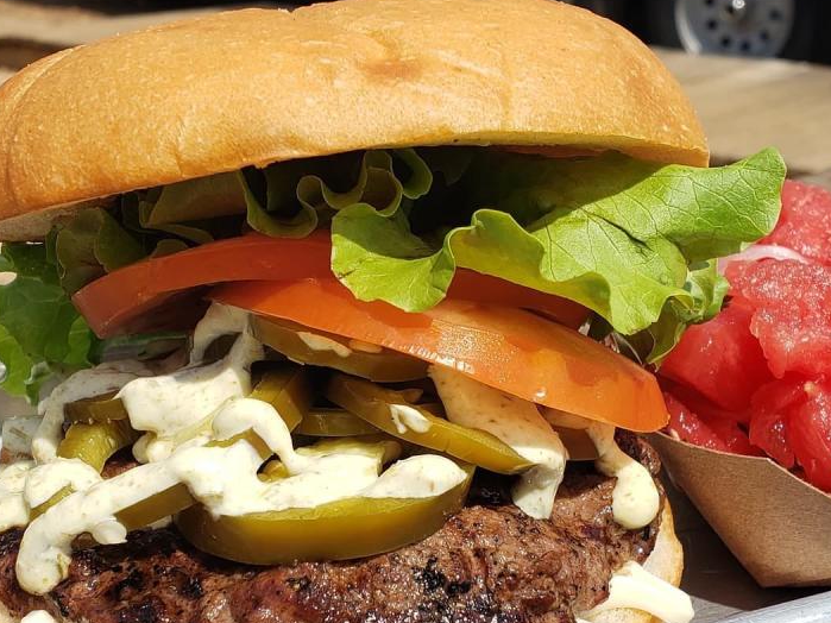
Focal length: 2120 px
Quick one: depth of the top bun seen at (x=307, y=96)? 12.6 inches.
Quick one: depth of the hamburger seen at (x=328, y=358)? 13.1 inches.
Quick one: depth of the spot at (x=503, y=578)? 12.6 inches.
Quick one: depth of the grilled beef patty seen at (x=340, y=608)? 12.3 inches.
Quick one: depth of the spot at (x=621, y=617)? 13.3 inches.
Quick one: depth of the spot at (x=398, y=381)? 13.4 inches.
